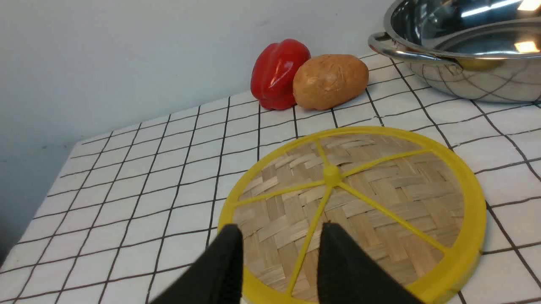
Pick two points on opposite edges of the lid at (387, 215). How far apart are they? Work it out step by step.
Physical size ~ 21.7 cm
Endpoints: (219, 215), (486, 215)
Apparent size = 486 - 219 = 267 px
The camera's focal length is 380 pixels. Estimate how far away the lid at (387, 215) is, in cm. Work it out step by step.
Distance = focal length * physical size / apparent size = 380 * 21.7 / 267 = 30.9 cm
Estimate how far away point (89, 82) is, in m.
0.54
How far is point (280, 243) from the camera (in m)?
0.29
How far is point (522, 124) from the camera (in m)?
0.36
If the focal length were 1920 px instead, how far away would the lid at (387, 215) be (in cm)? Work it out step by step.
Distance = focal length * physical size / apparent size = 1920 * 21.7 / 267 = 156.0 cm
